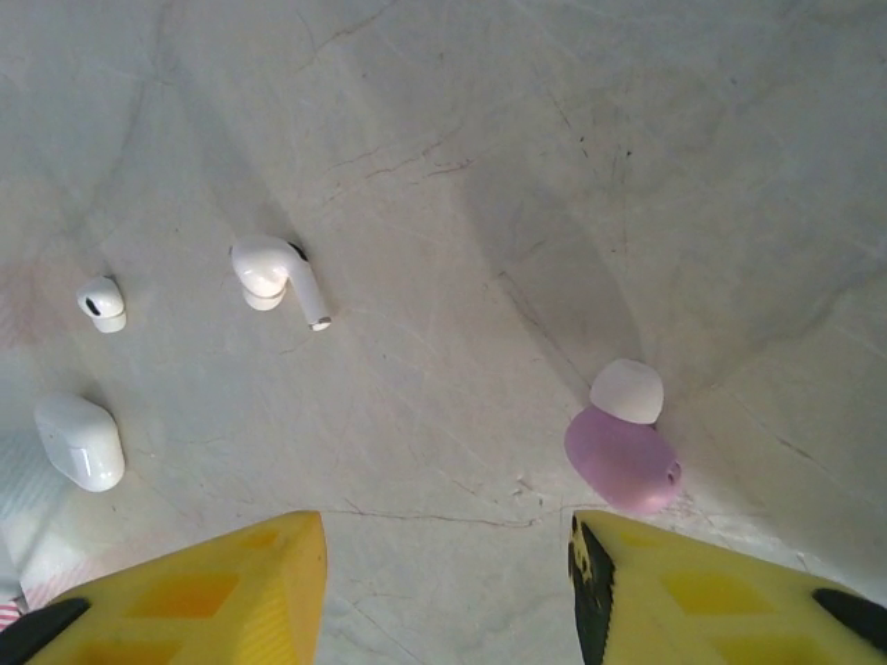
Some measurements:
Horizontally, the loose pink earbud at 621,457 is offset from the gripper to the right.
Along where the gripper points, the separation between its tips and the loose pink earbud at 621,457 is 7 mm.
